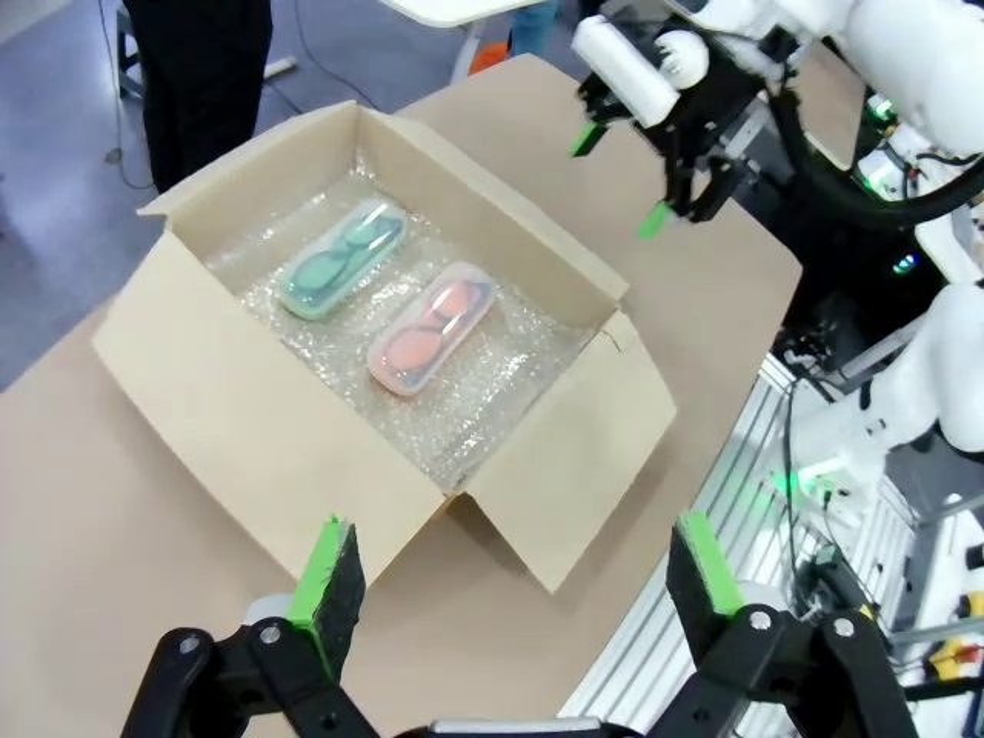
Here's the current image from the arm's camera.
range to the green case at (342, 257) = 534 mm.
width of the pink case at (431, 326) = 65 mm.
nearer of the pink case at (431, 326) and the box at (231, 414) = The box.
